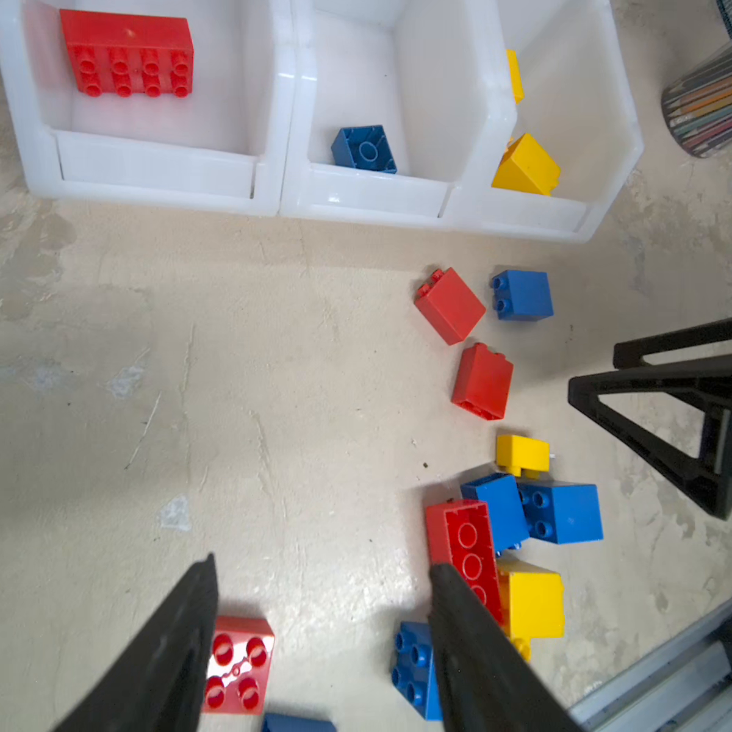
[request] Would you say the long red brick at 127,53 is left or right of the gripper?
[reply] left
[request] find the forward offset of the square red brick at 237,662 from the fingertips along the gripper's axis
Roughly is fine.
[reply] 5 cm
[request] The square red brick at 237,662 is the target. How far do I shift sideways and vertically to align? Roughly is fine.
[reply] left: 4 cm, down: 12 cm
[request] Along the gripper's pointing direction, would the long red brick at 127,53 lie beyond a 50 cm advance?
[reply] no
